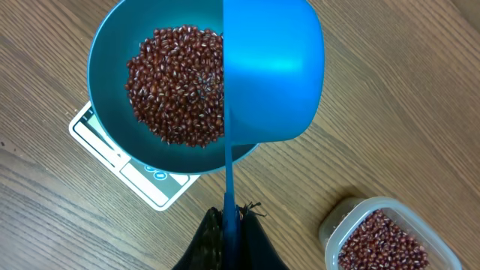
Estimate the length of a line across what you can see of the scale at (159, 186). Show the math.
Real size ≈ 15.4 cm
Edge pixels: (71, 121), (180, 194)
Size in the image = √((180 − 71)² + (194 − 121)²) = 131 px
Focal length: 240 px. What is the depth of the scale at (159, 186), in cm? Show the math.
Depth = focal length × real size / size in the image = 240 × 15.4 / 131 = 28.2 cm
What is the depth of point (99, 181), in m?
0.302
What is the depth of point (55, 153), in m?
0.295
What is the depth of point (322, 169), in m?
0.331
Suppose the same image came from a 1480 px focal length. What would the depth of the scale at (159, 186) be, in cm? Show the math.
Depth = focal length × real size / size in the image = 1480 × 15.4 / 131 = 174.0 cm
